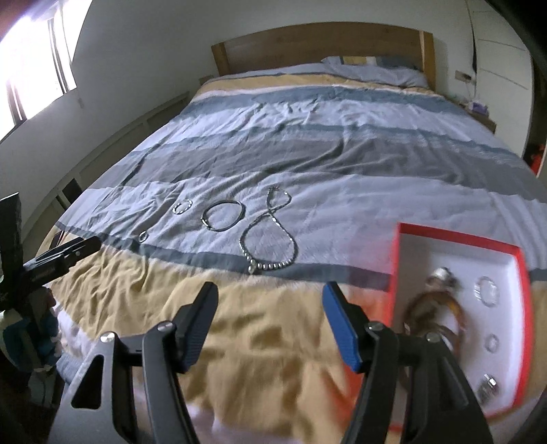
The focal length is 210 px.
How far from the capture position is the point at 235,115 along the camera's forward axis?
0.730 metres

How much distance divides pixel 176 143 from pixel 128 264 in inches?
20.37

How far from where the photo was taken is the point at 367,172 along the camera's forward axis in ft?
1.066

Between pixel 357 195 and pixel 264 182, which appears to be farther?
pixel 264 182

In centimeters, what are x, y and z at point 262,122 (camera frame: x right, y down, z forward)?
(-2.6, -34.0, 59.9)

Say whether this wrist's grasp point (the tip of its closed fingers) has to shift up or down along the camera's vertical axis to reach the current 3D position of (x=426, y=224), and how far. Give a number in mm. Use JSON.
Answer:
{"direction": "up", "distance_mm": 44}

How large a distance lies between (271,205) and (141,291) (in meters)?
0.230

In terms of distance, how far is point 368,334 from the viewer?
70mm

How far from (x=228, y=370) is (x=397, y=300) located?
0.180m

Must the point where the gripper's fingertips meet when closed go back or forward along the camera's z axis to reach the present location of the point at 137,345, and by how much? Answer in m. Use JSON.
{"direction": "back", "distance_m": 0.066}

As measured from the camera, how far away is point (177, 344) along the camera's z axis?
2.60 inches

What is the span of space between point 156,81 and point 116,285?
191.2cm

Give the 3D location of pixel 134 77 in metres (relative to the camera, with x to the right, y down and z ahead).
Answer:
(-1.098, -1.230, 1.078)

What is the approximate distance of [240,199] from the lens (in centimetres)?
33.8

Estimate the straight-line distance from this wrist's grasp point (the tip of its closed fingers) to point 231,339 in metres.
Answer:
0.100

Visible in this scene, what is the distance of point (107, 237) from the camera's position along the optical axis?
13.87 inches

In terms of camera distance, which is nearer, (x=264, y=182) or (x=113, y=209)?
(x=264, y=182)

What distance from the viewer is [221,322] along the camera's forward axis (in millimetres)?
198

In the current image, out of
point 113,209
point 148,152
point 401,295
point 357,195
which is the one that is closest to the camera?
point 401,295

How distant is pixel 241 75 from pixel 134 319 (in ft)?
5.186

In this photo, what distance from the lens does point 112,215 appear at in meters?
0.403

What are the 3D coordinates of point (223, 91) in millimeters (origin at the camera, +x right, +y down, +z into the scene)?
(-309, -907, 1129)

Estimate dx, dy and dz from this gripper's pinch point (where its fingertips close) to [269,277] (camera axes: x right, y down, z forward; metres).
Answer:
(-0.002, 0.016, 0.101)

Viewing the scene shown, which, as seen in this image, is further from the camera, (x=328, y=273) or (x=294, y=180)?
(x=294, y=180)

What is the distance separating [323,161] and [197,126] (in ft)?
2.007

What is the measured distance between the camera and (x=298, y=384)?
0.483 ft

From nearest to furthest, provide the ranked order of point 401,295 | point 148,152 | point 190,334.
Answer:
1. point 190,334
2. point 401,295
3. point 148,152
